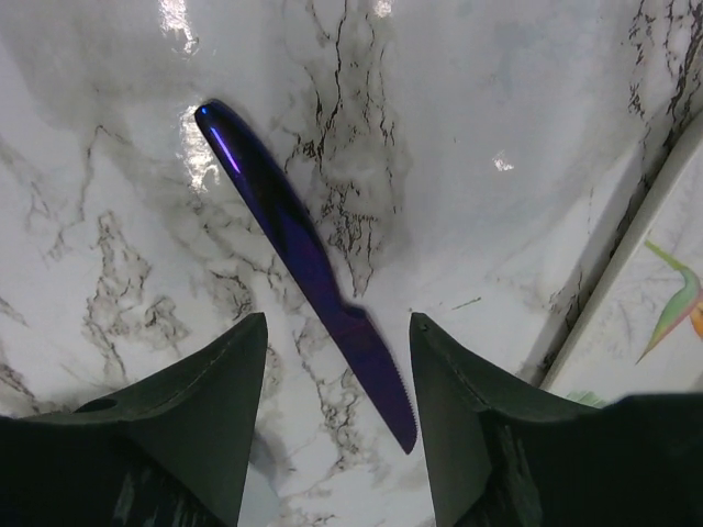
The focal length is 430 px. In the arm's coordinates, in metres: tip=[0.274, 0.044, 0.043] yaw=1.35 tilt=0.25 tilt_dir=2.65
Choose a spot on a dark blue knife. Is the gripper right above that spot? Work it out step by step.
Dark blue knife: at (299, 255)
Spot straight below the gripper: (333, 273)
Offset right in the picture ≈ -0.012 m
Offset up in the picture ≈ 0.011 m
Picture right, in the arm's axes = (cos(yaw), sin(yaw)) = (cos(1.35), sin(1.35)) = (0.219, 0.976)
Picture up, in the arm's axes = (-sin(yaw), cos(yaw)) = (-0.976, 0.219)
Move = offset right × picture right + offset up × picture up = -0.012 × (0.219, 0.976) + 0.011 × (-0.976, 0.219) = (-0.013, -0.009) m
New position = tip + move = (0.274, 0.044) + (-0.013, -0.009) = (0.261, 0.035) m
Distance to move = √((-0.013)² + (-0.009)²) = 0.016 m
Lined up (within 0.02 m)? 0.016 < 0.02, so yes
